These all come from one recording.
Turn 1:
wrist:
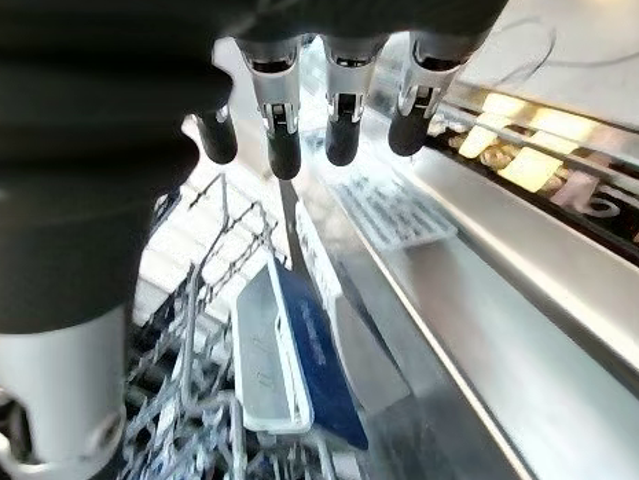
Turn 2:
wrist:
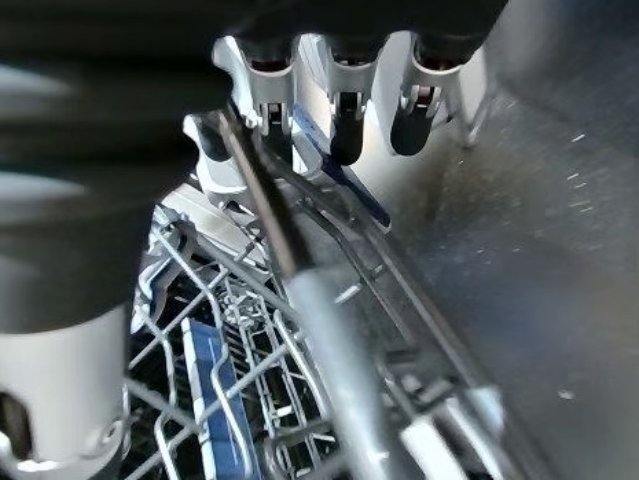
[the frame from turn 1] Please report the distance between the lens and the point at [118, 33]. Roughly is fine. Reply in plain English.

0.05 m, roughly.

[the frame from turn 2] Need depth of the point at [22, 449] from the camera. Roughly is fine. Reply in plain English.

Roughly 0.08 m from the viewpoint.

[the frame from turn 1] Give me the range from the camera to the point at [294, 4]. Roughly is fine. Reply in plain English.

It's roughly 0.07 m from the lens.

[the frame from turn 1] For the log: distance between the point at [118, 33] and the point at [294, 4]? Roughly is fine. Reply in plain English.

About 0.03 m apart.

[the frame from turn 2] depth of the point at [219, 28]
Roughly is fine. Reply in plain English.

Approximately 0.06 m.

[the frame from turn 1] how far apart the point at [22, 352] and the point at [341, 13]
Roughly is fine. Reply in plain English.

0.07 m

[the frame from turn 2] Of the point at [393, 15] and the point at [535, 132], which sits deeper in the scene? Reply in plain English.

The point at [535, 132] is further away.

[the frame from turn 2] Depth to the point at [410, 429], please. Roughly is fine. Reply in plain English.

The camera is 0.09 m from the point at [410, 429].

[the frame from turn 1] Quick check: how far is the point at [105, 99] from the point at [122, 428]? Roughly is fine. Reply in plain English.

~0.07 m

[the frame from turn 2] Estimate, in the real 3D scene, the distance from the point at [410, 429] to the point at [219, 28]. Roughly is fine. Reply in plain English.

I get 0.08 m.

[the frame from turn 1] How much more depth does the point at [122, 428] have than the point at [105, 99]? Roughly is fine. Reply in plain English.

Looks like 0.04 m.

